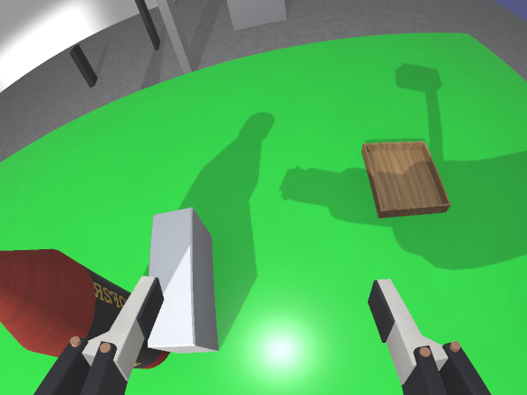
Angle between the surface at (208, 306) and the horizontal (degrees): 90
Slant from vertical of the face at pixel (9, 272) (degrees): 27
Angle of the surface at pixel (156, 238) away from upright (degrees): 90
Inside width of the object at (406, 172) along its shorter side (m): 0.07
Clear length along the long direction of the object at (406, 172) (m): 0.08
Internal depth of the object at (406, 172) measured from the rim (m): 0.01
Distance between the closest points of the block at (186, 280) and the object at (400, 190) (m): 0.16
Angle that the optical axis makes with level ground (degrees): 55
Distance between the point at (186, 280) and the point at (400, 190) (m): 0.22
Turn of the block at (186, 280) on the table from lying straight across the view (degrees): 83
